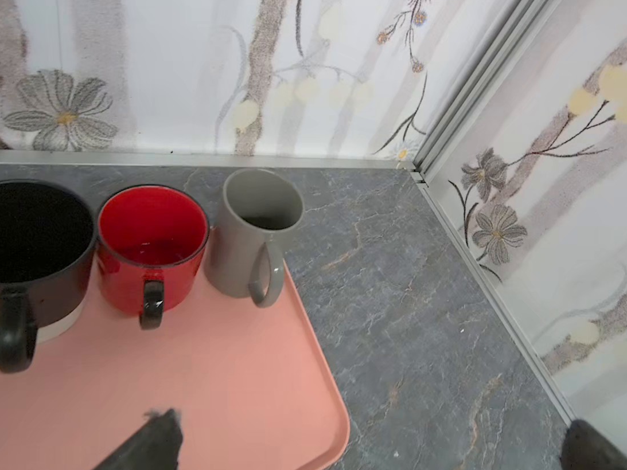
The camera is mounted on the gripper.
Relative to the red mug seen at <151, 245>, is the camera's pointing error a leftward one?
No.
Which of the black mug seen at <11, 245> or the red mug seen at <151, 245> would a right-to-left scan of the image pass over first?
The red mug.
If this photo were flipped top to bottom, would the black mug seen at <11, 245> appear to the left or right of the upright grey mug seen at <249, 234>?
Left.
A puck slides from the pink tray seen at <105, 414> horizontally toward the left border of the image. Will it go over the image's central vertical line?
No.
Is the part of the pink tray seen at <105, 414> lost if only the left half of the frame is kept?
No.
